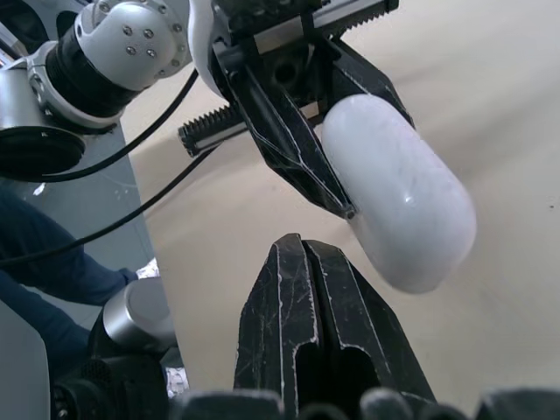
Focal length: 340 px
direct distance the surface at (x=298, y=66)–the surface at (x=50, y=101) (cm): 19
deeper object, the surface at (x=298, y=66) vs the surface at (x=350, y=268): surface at (x=298, y=66)
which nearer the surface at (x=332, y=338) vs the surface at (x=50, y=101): surface at (x=332, y=338)
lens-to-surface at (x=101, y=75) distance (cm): 21
